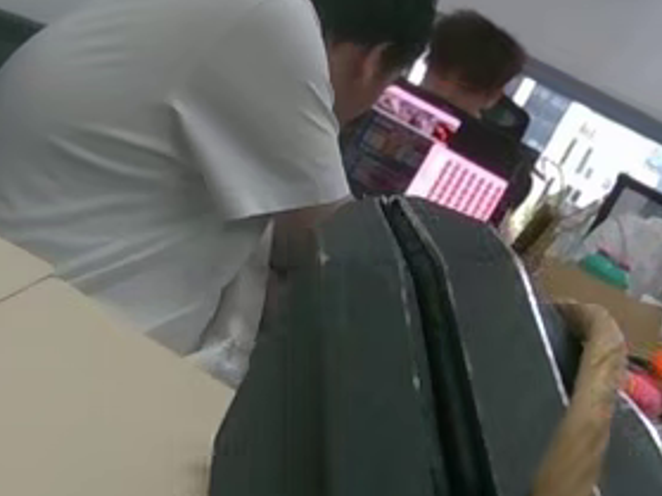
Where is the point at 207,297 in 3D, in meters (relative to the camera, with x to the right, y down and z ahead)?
(-0.129, 0.050, 0.967)

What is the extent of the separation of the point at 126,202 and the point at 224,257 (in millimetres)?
113

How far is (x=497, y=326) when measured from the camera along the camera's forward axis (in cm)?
7.1

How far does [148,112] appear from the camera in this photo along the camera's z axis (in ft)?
2.972

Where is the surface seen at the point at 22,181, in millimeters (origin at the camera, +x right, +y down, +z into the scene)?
(-315, -67, 936)

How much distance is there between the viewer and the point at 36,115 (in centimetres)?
92.6

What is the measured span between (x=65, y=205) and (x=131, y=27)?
192 millimetres

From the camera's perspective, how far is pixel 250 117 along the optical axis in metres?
0.907

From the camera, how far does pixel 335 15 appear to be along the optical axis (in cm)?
101.5

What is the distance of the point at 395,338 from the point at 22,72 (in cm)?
95.6

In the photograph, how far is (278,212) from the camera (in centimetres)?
92.6

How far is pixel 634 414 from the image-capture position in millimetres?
69

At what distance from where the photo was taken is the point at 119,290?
94.2 cm

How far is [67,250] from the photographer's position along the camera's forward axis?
0.938 metres

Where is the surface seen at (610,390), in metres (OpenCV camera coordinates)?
(0.019, 0.010, 0.067)
